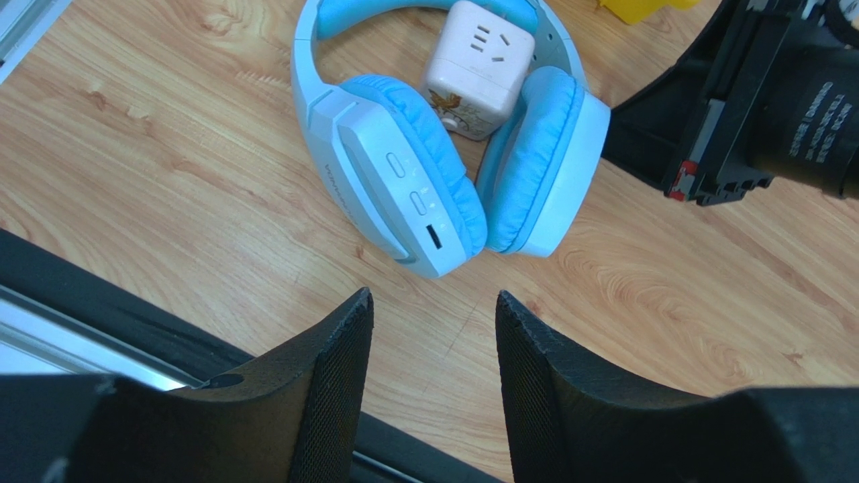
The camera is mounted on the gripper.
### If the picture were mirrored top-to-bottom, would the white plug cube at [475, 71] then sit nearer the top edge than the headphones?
no

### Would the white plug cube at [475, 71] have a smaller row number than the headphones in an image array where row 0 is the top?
yes

